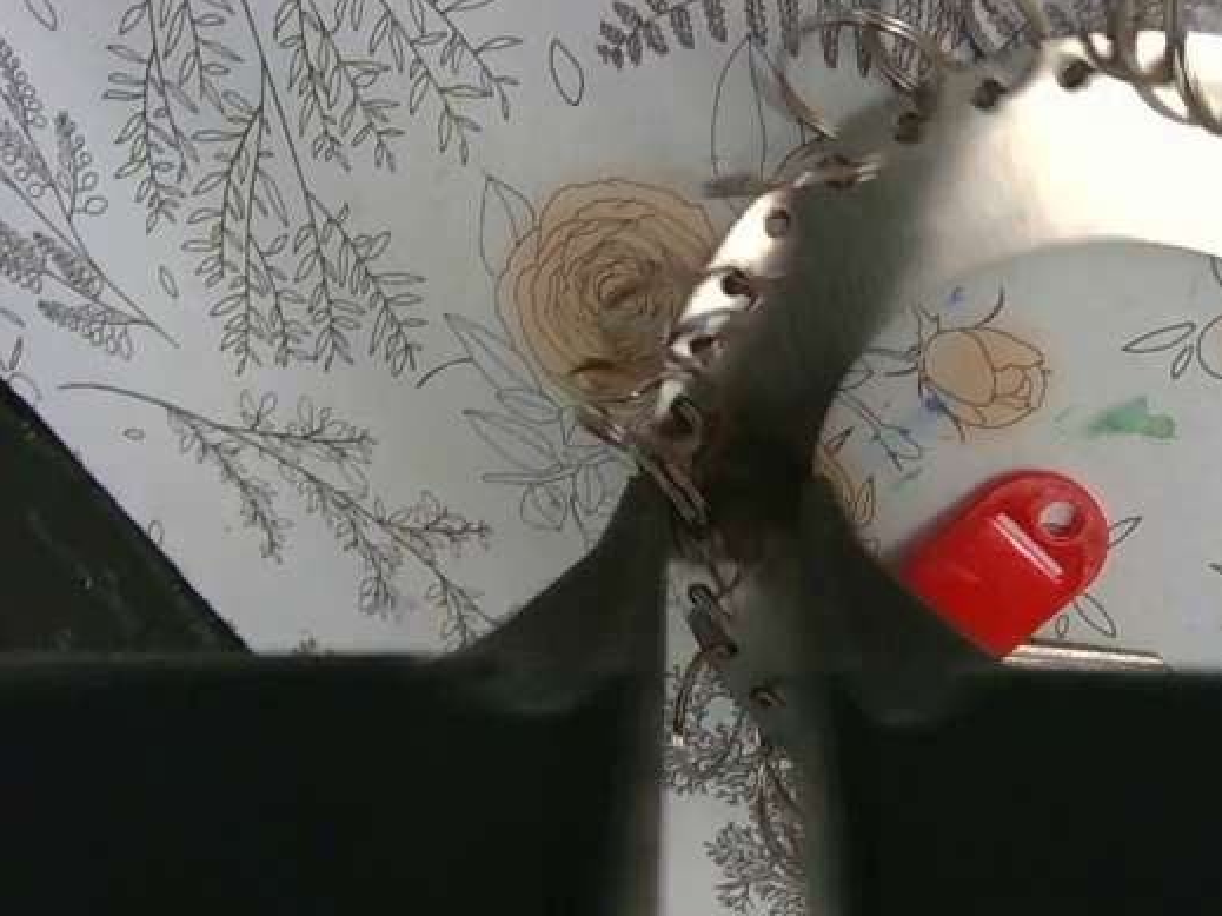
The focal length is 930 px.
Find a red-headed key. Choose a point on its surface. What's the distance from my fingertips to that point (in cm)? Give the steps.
Where the fingertips would meet: at (740, 499), depth ~ 14.9 cm
Red-headed key: at (1008, 554), depth ~ 14.7 cm
Ahead = object depth - fingertip depth = 14.7 - 14.9 = -0.2 cm
Right of the fingertips ~ 4.3 cm
Down from the fingertips ~ 0.9 cm
Straight-line distance = sqrt(ahead**2 + right**2 + down**2) = sqrt((-0.2)**2 + 4.3**2 + 0.9**2) = 4.4 cm
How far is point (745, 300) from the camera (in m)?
0.141
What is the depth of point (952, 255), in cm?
13.3
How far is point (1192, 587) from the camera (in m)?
0.147
